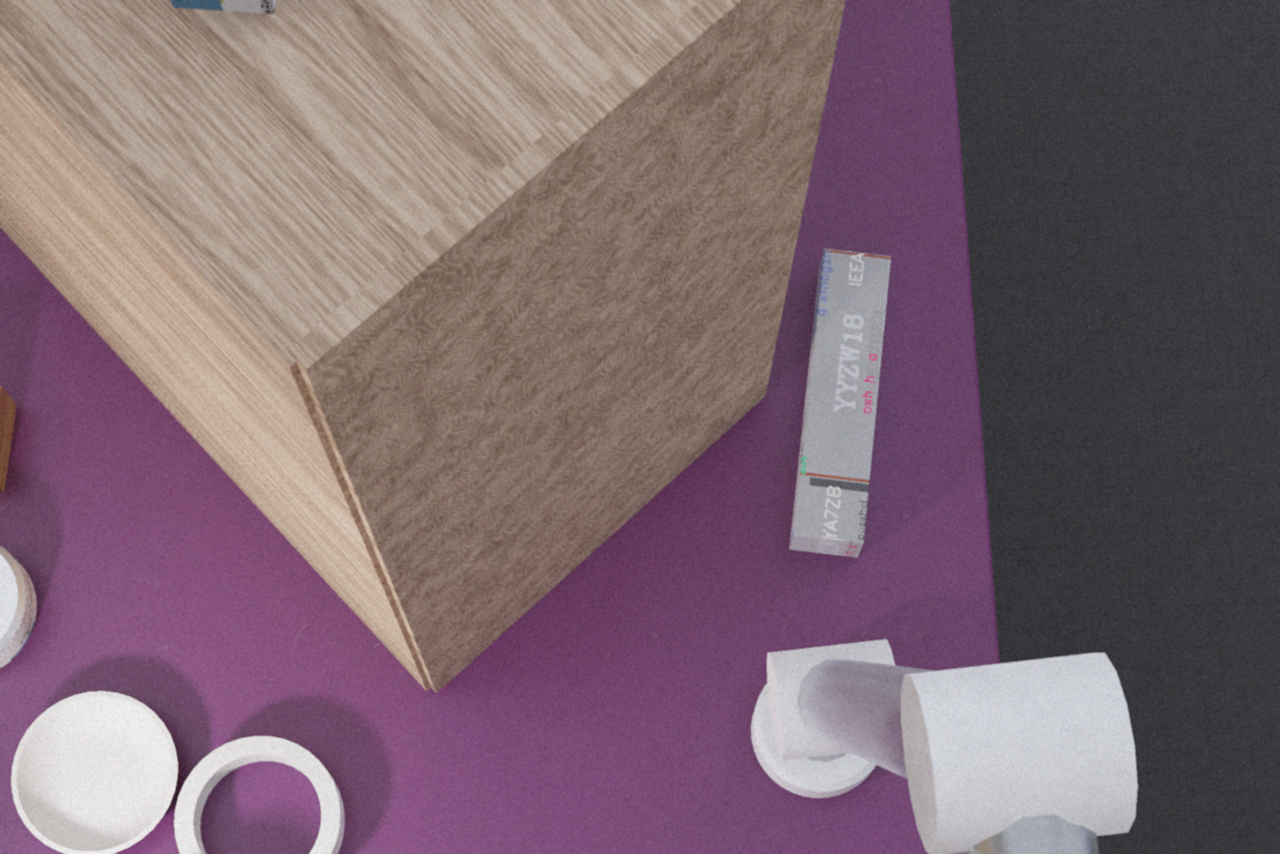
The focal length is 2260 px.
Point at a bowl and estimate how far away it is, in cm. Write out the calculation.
Pixel: (94, 773)
Opposite edges: (12, 772), (176, 772)
Size in the image = 176 - 12 = 164 px
Physical size ~ 9.7 cm
Depth = focal length * physical size / size in the image = 2260 * 9.7 / 164 = 133.7 cm
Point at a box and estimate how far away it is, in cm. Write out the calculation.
Pixel: (840, 404)
Opposite edges: (825, 553), (857, 252)
Size in the image = sqrt((857 - 825)**2 + (553 - 252)**2) = 303 px
Physical size ~ 19.4 cm
Depth = focal length * physical size / size in the image = 2260 * 19.4 / 303 = 144.7 cm
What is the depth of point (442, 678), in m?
1.368
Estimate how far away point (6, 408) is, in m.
1.418
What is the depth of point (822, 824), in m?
1.366
